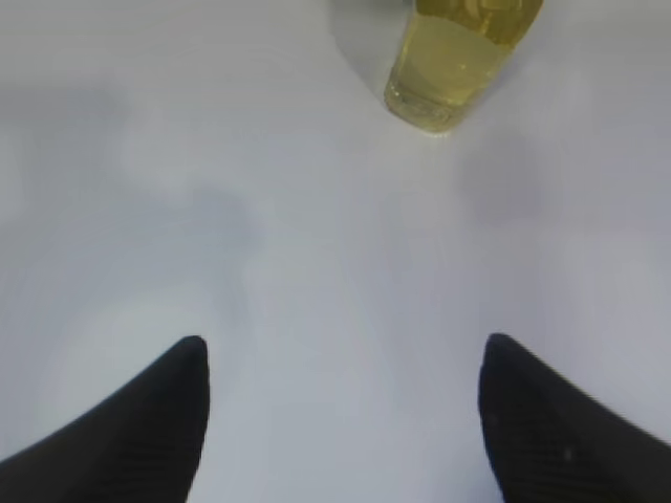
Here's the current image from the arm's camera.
**What depth would a depth sensor at the camera report for the point at (112, 372)?
[a] 2.0 inches [b] 7.2 inches [c] 13.6 inches [d] 3.8 inches**
c

**Find the real distance, not the image one, between the point at (329, 34) and the point at (144, 293).
[a] 9.3 inches [b] 13.5 inches**
a

**Report the depth value at the point at (222, 380).
[a] 13.7 inches [b] 55.1 inches [c] 27.5 inches [d] 6.8 inches**
a

**is the point at (69, 212) nearer to camera compared to the point at (78, 467)
[a] No [b] Yes**
a

**Tell me how far into the scene the point at (329, 34) sits, measured from the camera.
[a] 15.6 inches [b] 8.9 inches**
a

**For this image, determine the depth of the point at (458, 211).
[a] 14.9 inches [b] 8.1 inches**
a

